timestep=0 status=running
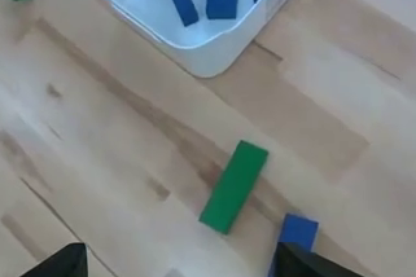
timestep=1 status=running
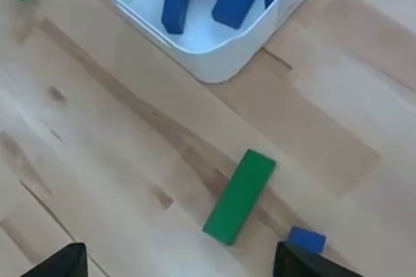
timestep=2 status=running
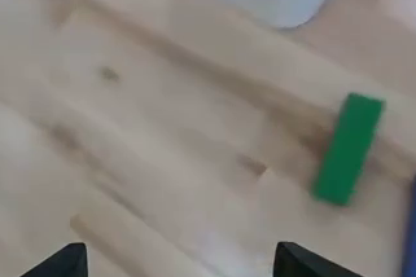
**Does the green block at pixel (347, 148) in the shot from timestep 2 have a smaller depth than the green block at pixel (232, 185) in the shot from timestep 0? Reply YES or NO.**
YES

